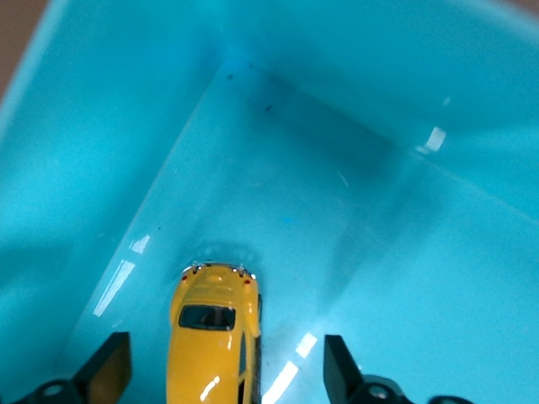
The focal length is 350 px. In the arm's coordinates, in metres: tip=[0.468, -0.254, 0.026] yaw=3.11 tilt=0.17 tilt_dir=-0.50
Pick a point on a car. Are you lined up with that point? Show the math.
Car: pixel (213, 360)
Going straight down, the gripper lands at: (230, 344)
Gap right in the picture ≈ -0.005 m
Gap up in the picture ≈ -0.002 m
Picture right, in the arm's axes = (cos(yaw), sin(yaw)) = (cos(3.11), sin(3.11)) = (-1.000, 0.032)
Picture up, in the arm's axes = (-sin(yaw), cos(yaw)) = (-0.032, -1.000)
Move = gap right * picture right + gap up * picture up = -0.005 * (-1.000, 0.032) + (-0.002) * (-0.032, -1.000) = (0.005, 0.002) m
Target = tip + move = (0.468, -0.254) + (0.005, 0.002) = (0.473, -0.252) m
Length of the move = sqrt(0.005^2 + 0.002^2) = 0.005 m
Lined up (within 0.02 m)? 0.005 < 0.02, so yes
